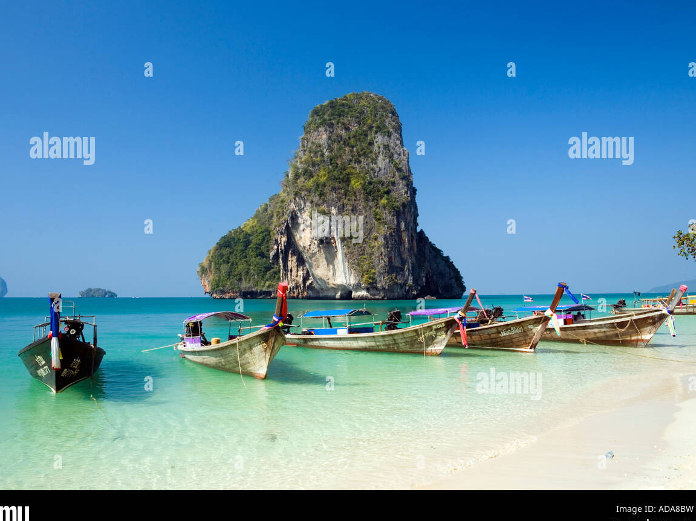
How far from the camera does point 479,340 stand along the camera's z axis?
20070 millimetres

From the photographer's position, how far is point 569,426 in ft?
27.0

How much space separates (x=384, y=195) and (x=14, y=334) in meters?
55.9

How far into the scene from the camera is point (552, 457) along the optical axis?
251 inches

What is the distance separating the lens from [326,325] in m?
33.5

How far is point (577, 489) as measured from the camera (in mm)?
5079

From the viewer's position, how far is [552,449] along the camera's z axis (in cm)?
678

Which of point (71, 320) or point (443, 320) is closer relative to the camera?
point (71, 320)

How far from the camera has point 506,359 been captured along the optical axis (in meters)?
17.3

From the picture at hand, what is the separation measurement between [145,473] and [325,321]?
17.9 meters

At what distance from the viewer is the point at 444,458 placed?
6.67 m

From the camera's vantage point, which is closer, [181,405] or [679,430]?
[679,430]

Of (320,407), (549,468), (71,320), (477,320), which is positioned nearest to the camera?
(549,468)

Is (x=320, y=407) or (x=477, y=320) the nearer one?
(x=320, y=407)

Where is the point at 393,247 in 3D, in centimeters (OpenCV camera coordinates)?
(770, -233, 7292)

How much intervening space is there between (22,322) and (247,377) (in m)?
37.3

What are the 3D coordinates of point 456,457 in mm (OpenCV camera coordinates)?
(1678, 3063, 6713)

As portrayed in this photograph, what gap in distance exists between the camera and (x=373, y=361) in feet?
55.7

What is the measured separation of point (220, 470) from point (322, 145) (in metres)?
76.2

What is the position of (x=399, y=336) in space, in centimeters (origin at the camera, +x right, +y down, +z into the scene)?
(212, 315, 1775)

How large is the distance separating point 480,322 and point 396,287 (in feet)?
172

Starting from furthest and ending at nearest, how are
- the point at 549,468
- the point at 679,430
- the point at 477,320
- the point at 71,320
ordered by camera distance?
the point at 477,320
the point at 71,320
the point at 679,430
the point at 549,468
